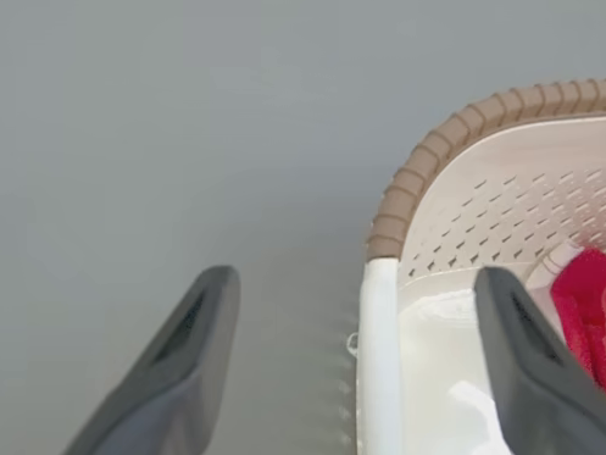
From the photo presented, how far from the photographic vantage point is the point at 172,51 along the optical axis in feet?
1.128

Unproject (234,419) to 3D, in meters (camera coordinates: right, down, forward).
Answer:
(-0.033, 0.092, 0.285)

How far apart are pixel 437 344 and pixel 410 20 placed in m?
0.193

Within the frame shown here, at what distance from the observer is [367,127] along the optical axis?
33.4cm

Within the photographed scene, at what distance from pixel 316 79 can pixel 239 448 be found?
202 millimetres

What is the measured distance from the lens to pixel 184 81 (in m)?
0.340

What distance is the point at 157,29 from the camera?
0.347 metres

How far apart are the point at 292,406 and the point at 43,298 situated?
13.6cm

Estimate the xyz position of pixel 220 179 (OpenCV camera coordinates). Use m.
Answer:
(-0.045, -0.026, 0.325)

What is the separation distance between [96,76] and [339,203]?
152 mm

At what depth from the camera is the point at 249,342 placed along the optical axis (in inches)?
11.65

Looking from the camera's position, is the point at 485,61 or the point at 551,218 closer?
the point at 551,218

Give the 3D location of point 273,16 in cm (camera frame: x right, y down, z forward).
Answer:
(-1.7, -12.2, 35.1)

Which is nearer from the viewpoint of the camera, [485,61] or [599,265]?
[599,265]

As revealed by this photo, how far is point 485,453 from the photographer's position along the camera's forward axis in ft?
0.884

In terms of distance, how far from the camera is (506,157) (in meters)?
0.219

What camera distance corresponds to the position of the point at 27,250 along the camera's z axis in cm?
31.1

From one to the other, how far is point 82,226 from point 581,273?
24.8 centimetres

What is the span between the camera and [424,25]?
0.353m

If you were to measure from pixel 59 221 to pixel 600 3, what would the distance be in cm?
34.2
